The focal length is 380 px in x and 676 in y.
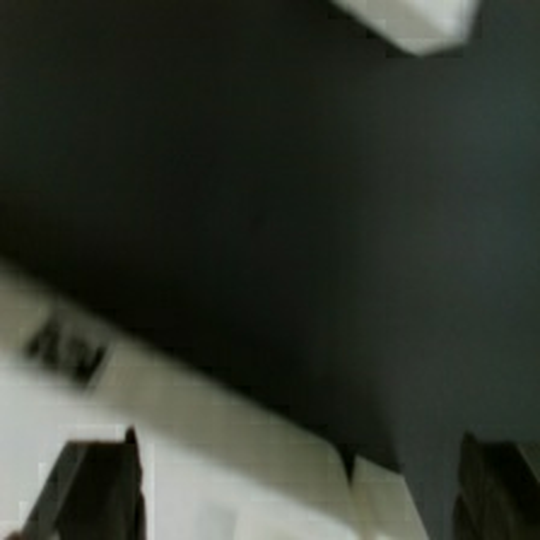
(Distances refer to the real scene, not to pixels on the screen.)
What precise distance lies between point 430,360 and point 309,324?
0.049 m

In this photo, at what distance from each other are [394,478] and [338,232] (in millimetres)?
60

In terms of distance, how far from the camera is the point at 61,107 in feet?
0.430

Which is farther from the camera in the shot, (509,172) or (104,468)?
(509,172)

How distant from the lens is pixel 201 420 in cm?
13.5

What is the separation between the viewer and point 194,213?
0.138m

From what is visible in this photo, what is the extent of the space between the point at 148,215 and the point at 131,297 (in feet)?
0.061

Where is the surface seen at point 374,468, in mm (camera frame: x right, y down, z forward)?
(40, 46, 152)

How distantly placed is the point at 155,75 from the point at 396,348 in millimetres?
105

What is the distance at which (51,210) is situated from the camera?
0.135 m

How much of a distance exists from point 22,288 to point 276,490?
9.8cm

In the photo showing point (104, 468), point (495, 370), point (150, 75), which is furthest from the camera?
point (495, 370)

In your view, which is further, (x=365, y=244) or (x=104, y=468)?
(x=365, y=244)

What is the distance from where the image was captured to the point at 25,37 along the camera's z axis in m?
0.128

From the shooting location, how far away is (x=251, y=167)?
13.7cm

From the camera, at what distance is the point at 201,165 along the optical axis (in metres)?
0.136

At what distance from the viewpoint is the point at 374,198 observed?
0.141 meters

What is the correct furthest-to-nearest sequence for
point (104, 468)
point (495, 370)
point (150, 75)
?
point (495, 370) → point (150, 75) → point (104, 468)

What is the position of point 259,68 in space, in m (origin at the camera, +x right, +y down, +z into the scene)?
(-0.005, -0.039, 0.133)

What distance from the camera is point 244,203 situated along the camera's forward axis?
0.454 ft

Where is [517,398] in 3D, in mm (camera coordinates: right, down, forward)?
(98, 30, 154)

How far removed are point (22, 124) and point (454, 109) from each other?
152mm
